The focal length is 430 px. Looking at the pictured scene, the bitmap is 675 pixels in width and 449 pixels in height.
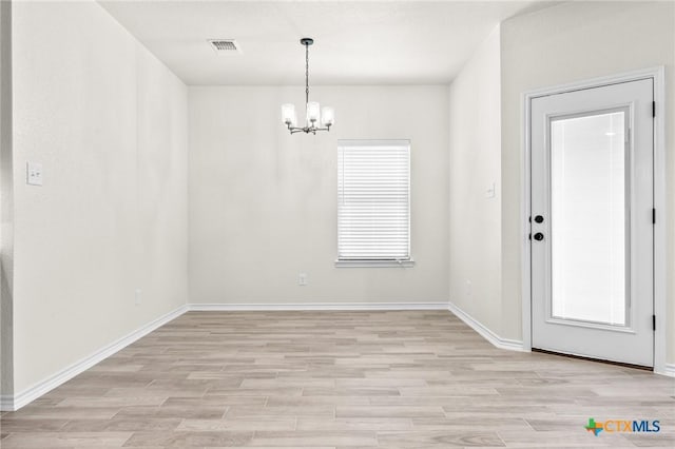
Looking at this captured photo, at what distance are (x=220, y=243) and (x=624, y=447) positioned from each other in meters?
4.49

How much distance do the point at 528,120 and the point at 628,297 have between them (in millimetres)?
1565

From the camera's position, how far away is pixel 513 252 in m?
3.70

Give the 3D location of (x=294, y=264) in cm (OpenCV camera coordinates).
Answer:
(-54, 50, 545)

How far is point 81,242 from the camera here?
3.15 meters

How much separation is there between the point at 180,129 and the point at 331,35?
7.45ft

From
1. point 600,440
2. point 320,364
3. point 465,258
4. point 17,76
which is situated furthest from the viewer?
point 465,258

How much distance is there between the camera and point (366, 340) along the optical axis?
3959mm

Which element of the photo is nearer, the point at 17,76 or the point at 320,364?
the point at 17,76

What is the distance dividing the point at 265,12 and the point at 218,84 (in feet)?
6.65

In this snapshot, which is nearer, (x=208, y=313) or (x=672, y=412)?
(x=672, y=412)

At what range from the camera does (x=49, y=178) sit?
2.80 m

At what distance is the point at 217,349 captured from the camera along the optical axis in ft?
12.2

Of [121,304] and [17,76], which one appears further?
[121,304]

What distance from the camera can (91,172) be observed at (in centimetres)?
329

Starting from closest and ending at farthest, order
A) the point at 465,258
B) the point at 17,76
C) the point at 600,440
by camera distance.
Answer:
the point at 600,440, the point at 17,76, the point at 465,258

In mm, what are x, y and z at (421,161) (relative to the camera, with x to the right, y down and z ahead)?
(1057, -791, 5465)

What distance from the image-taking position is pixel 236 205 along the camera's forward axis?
17.9ft

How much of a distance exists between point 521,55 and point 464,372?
265cm

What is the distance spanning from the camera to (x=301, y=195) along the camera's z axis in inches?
215

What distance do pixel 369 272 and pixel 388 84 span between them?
2.36 metres

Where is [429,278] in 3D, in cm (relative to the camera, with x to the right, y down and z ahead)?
(116, 68, 546)

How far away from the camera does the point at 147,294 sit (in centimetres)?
427
